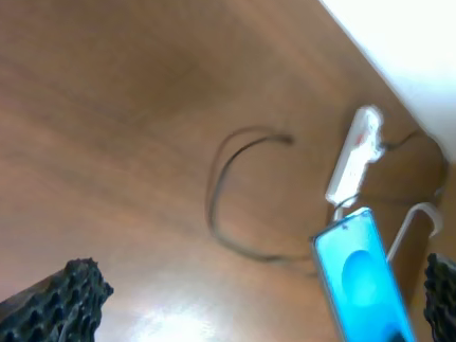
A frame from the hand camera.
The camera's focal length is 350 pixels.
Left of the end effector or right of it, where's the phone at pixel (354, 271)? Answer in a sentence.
With respect to the fingers, the phone at pixel (354, 271) is located on the right.
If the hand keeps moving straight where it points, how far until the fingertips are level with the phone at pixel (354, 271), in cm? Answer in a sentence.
Along the gripper's pointing direction, the phone at pixel (354, 271) lies ahead of the fingertips by 12.7 cm.
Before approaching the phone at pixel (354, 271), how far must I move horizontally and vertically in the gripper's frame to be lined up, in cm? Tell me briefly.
It's 6.8 cm right and 12.3 cm down.
